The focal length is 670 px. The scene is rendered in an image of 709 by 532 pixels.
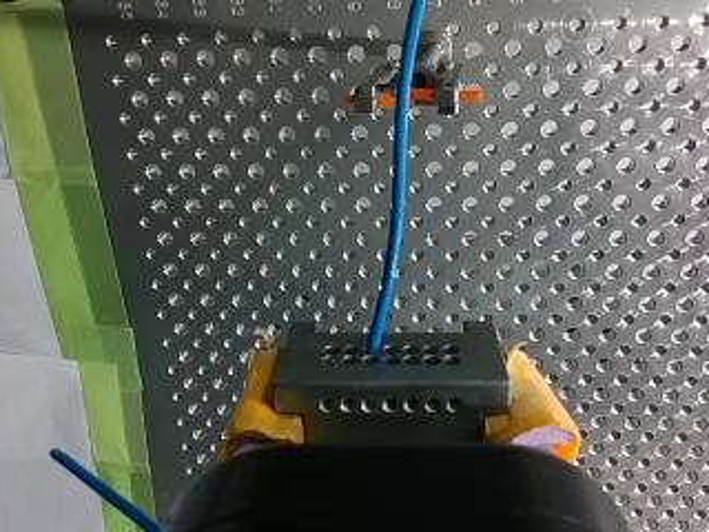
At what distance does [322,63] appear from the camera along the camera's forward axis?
351mm

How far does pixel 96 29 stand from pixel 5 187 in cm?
11.2

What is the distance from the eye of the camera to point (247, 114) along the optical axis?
36.6 cm

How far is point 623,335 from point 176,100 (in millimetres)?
286

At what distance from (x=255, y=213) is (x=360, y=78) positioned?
0.319 ft

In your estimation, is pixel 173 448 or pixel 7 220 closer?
pixel 7 220

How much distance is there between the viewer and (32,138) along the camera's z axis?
1.277 feet

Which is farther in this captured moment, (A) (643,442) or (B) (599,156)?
(A) (643,442)

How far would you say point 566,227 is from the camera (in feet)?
1.197

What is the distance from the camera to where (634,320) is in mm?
380

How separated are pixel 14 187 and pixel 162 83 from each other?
0.115m

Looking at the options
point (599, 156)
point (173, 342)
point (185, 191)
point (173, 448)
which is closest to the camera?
point (599, 156)

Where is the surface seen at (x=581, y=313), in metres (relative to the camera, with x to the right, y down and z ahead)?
(0.132, 0.028, 0.383)

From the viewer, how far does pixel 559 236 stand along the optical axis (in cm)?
36.7

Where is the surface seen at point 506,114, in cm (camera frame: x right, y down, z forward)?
(7.9, -7.9, 34.7)

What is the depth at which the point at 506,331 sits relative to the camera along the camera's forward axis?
397 mm

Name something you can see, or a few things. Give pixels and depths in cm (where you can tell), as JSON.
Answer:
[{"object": "orange bar", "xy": [415, 98], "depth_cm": 19.5}, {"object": "dark connector", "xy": [393, 375]}, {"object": "blue cable", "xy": [395, 211]}]

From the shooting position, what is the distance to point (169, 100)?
1.213ft
